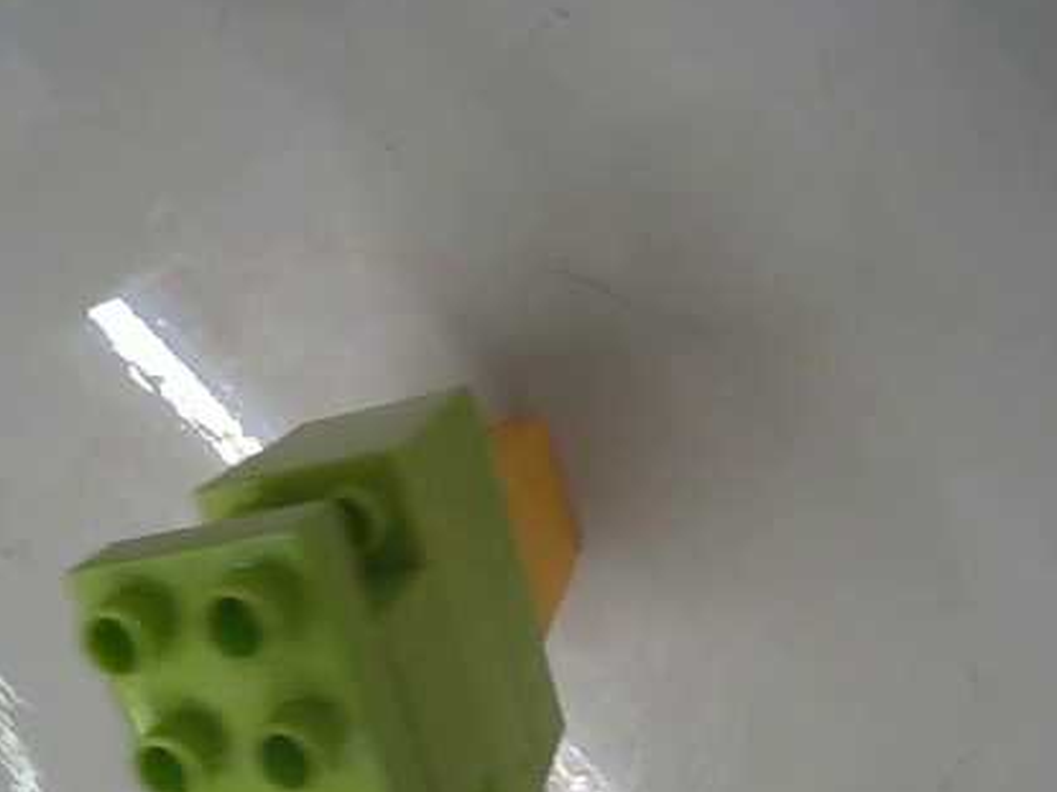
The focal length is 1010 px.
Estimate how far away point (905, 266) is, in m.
0.18
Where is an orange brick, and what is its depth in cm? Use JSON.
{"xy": [542, 512], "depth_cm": 19.1}
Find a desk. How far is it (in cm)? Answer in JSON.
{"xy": [887, 289], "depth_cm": 17.9}
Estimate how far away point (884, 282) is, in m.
0.18
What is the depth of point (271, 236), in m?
0.20
